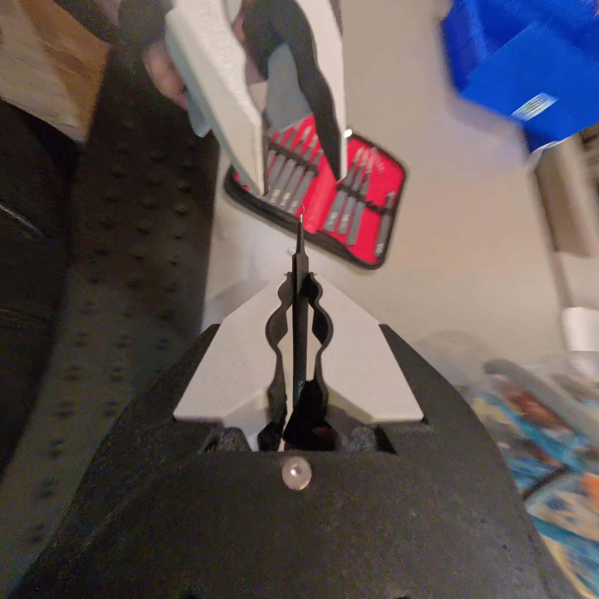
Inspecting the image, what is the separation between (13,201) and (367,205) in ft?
0.94

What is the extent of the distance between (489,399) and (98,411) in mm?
292

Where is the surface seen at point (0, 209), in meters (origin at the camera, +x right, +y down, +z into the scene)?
(-0.148, -0.045, 0.125)

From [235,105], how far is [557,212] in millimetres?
612

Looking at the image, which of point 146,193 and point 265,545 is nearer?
point 265,545

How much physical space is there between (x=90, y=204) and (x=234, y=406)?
206 millimetres

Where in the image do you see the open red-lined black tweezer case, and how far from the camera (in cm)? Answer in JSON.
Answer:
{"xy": [366, 201], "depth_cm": 29.8}

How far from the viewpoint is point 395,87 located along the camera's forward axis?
0.38m

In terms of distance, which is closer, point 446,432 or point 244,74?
point 446,432

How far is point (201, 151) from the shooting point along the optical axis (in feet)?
0.75

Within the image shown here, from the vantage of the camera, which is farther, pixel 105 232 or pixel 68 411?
pixel 105 232

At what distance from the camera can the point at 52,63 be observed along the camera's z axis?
1.812 feet

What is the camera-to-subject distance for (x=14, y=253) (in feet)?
0.43

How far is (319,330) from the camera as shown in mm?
105

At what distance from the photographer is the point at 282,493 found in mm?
47

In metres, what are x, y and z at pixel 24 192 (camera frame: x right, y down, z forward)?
(-0.152, -0.059, 0.139)

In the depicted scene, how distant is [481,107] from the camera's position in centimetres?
44.9

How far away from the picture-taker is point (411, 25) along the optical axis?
1.437 feet
